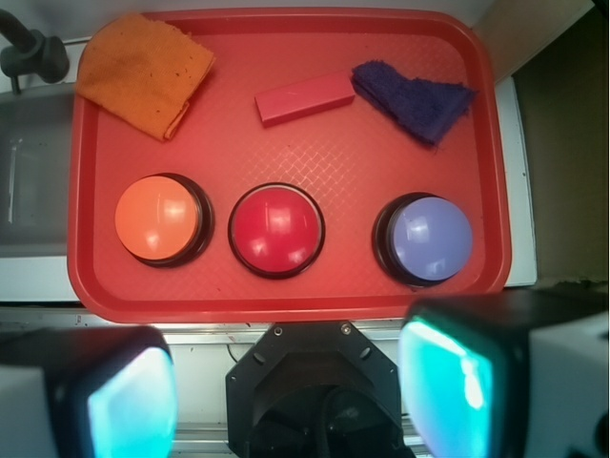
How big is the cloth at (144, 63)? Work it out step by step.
Actual size ≈ 9.5 cm
Endpoints: (116, 114), (166, 24)
Size in pixels = √((166 − 116)² + (114 − 24)²) = 103 px
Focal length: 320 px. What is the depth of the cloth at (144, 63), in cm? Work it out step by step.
Distance = focal length × actual size ÷ size in pixels = 320 × 9.5 ÷ 103 = 29.5 cm
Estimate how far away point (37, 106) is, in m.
0.31
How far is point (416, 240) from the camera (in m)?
0.26
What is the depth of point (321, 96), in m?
0.29
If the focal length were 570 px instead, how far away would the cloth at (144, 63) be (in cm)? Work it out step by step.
Distance = focal length × actual size ÷ size in pixels = 570 × 9.5 ÷ 103 = 52.6 cm
